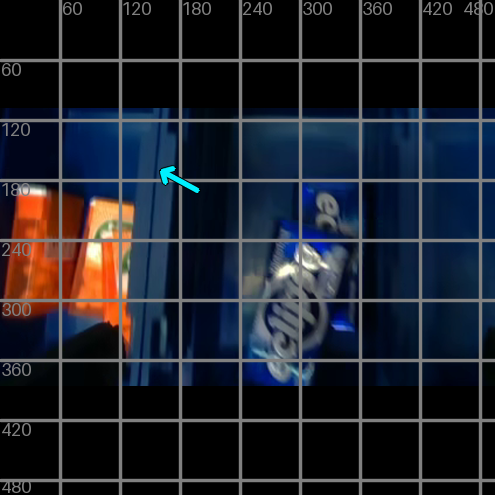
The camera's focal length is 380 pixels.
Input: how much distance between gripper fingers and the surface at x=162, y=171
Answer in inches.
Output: It's 3 in.
